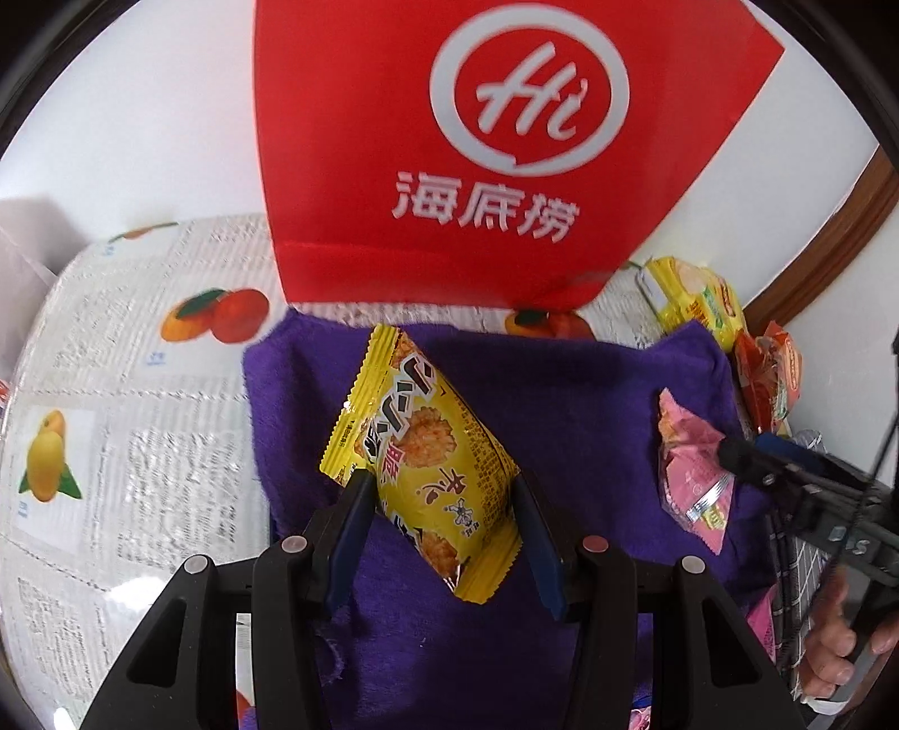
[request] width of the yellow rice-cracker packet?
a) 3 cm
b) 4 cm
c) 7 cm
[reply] b)
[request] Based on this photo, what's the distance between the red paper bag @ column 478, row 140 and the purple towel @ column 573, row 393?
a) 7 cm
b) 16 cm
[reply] b)
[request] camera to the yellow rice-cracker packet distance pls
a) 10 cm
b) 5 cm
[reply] a)
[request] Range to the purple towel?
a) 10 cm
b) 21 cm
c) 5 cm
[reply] b)
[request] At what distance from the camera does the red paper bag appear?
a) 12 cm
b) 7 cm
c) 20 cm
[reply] a)
